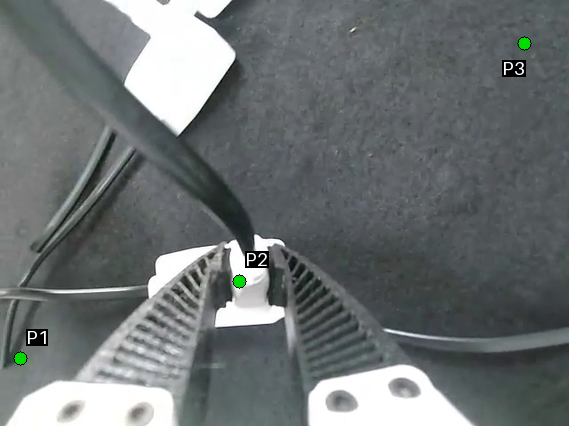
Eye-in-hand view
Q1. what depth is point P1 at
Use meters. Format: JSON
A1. {"estimate_m": 0.190}

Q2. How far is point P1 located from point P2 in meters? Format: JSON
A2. {"estimate_m": 0.143}

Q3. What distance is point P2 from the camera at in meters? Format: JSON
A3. {"estimate_m": 0.119}

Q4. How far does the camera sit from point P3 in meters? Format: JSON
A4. {"estimate_m": 0.136}

